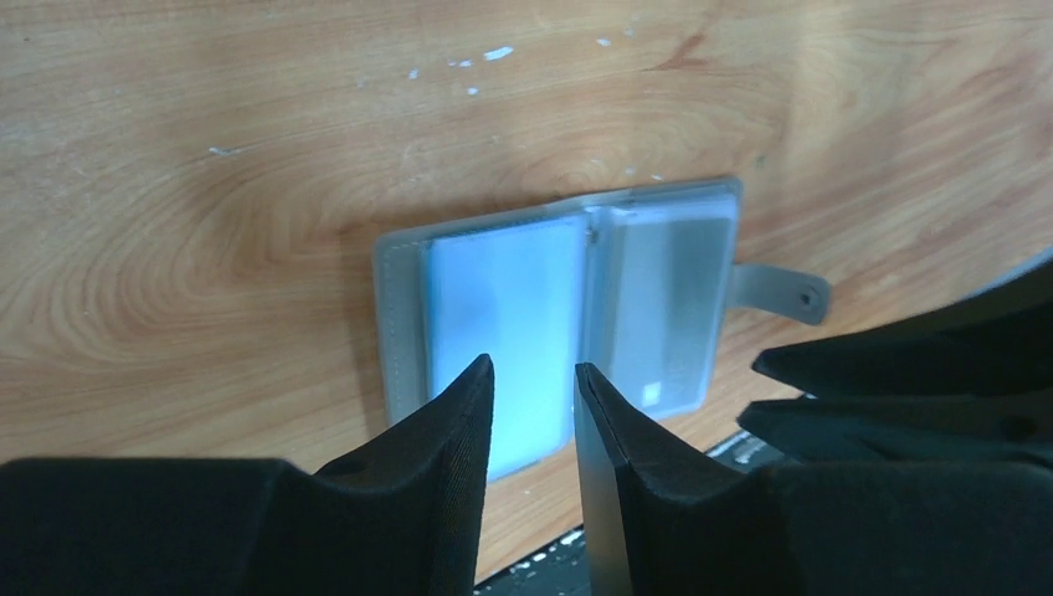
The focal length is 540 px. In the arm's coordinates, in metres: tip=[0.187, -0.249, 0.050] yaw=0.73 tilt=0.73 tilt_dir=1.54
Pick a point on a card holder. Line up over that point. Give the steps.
Card holder: pixel (594, 278)
Spot straight below the gripper: (481, 327)
Offset right in the picture ≈ 0.045 m
Offset up in the picture ≈ 0.010 m
Picture right, in the arm's axes = (cos(yaw), sin(yaw)) = (cos(0.73), sin(0.73)) = (0.745, 0.667)
Picture up, in the arm's axes = (-sin(yaw), cos(yaw)) = (-0.667, 0.745)
Move = offset right × picture right + offset up × picture up = 0.045 × (0.745, 0.667) + 0.010 × (-0.667, 0.745) = (0.027, 0.037) m
Target = tip + move = (0.187, -0.249) + (0.027, 0.037) = (0.214, -0.212) m
Length of the move = √(0.027² + 0.037²) = 0.046 m
Already lined up (within 0.02 m)? 0.046 ≥ 0.02, so no
